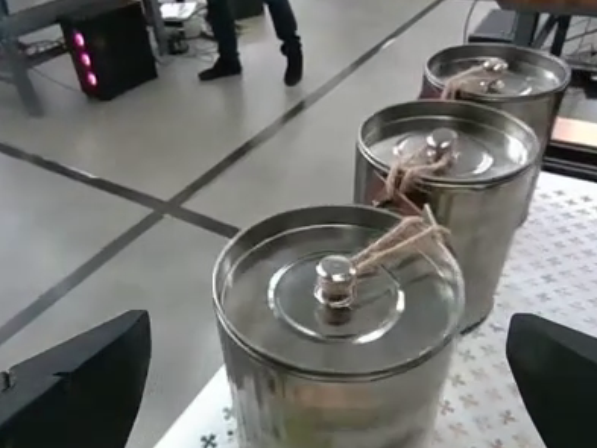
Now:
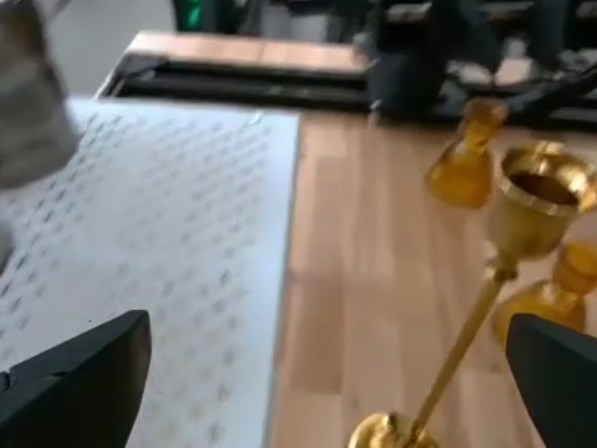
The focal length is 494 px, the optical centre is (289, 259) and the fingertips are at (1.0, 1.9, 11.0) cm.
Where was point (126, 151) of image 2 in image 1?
[576, 223]
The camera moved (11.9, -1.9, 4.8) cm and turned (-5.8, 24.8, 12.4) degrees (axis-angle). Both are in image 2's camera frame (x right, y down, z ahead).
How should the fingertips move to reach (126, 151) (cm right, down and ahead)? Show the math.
Match in image 1: (576, 223)
Lens distortion: small
Corrected for the turn = (576, 223) rotated by (5.8, -24.8, -12.4) degrees = (322, 147)
Disparity in x = 322 − 126 = 196 px
Pixels from centre = 322 − 289 = 33 px
Depth = (focal length × move right − pixels from centre × move ahead) / disparity = (494 × 11.9 − 33 × 4.8) / 196 = (5878.6 − 158.4) / 196 = 5720.2 / 196 = 29.2 cm
Right of the camera = (x − centre x) × depth / focal length = (126 − 289) × 29.2 / 494 = -9.6 cm
Down from the camera = (y − centre y) × depth / focal length = (151 − 259) × 29.2 / 494 = -6.4 cm
From the fingertips = (right, down, depth) − fingertips = (-9.6, -6.4, 29.2) − (1.0, 1.9, 11.0) = (-10.6, -8.3, 18.2) cm
If I closed now, would that point be between the fingertips? no
